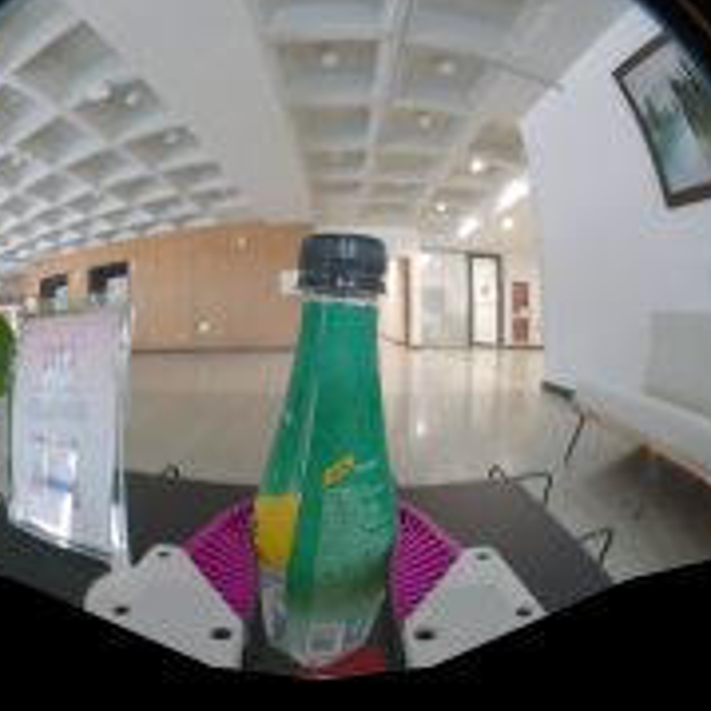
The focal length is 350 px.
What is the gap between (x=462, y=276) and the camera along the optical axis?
7.327 m

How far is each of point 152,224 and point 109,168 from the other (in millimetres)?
2818

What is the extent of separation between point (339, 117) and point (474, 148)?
6.168 feet

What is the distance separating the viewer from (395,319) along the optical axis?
24.609 feet

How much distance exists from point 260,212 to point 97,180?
10.490 ft

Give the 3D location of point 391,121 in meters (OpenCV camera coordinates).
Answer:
(0.508, -2.862, 3.527)

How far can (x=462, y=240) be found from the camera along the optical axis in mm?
7034

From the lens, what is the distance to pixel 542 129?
2469mm

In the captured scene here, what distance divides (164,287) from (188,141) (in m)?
4.134

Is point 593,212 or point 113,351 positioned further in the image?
point 593,212

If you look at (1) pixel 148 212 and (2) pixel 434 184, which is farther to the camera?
(1) pixel 148 212

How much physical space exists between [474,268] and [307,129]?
4900mm

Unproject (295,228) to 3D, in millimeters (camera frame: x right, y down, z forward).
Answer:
(-1242, -2759, 7093)

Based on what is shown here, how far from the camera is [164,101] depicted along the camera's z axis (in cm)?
220.8

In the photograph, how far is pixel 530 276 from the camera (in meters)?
7.353

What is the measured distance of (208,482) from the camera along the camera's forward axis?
1.778ft

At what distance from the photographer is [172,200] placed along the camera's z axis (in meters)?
5.722

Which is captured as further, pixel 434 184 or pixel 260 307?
pixel 260 307

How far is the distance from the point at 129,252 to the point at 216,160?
481.3cm

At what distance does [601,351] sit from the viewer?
86.96 inches

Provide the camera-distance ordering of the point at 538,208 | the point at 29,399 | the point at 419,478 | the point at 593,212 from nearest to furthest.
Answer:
the point at 29,399 → the point at 419,478 → the point at 593,212 → the point at 538,208

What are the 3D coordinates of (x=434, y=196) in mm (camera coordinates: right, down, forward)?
(1541, -2970, 5933)

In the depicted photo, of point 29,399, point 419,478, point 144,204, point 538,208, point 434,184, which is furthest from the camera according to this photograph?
point 144,204
